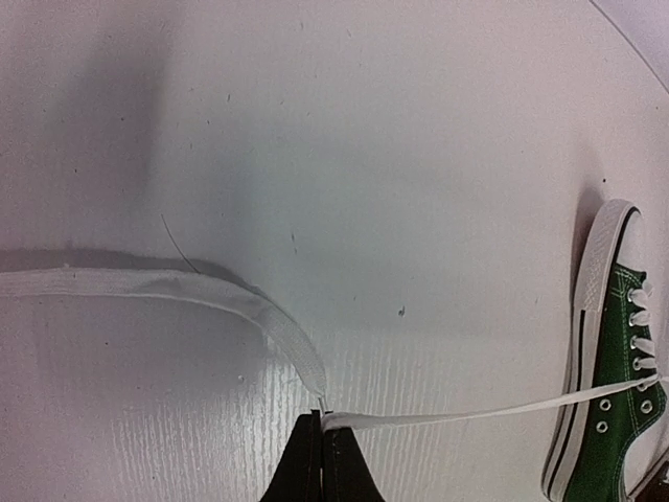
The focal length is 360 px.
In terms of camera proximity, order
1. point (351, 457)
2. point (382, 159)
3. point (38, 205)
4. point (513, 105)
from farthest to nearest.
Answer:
point (513, 105), point (382, 159), point (38, 205), point (351, 457)

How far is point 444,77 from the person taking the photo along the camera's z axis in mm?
182

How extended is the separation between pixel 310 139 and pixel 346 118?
0.021 meters

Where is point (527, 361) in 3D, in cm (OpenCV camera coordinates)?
(13.2, 7.6, 19.9)

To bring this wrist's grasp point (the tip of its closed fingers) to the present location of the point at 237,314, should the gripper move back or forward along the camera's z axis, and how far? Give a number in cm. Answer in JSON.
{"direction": "forward", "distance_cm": 4.3}

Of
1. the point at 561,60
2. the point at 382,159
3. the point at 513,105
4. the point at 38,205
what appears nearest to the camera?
the point at 38,205

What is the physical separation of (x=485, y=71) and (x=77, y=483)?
316 millimetres

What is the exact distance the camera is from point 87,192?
116 mm

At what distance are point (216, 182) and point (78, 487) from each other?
0.150 m

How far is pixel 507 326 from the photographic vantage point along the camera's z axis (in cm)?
19.2

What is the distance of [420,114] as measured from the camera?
0.568 feet

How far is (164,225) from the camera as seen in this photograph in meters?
0.128

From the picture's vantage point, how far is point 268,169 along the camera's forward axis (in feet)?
0.471

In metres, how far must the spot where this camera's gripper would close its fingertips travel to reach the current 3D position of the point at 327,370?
0.056

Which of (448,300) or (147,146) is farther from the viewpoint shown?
(448,300)

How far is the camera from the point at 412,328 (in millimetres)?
166

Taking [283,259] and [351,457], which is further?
[283,259]

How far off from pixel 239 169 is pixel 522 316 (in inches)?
7.25

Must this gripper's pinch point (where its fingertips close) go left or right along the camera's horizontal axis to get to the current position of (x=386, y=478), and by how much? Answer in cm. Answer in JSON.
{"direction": "right", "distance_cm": 3.2}

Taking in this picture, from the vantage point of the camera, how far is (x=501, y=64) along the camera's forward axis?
0.665ft

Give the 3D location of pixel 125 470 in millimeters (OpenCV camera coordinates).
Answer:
(-85, 96, 115)

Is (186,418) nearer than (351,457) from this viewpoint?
No

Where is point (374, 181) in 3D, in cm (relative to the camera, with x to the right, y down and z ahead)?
(2.3, -2.9, 16.1)

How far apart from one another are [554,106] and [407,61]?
0.476 ft

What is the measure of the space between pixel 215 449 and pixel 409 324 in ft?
0.347

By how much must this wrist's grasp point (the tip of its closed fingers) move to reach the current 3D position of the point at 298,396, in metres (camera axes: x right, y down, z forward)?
(-0.012, 0.014, 0.050)

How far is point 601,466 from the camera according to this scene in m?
0.173
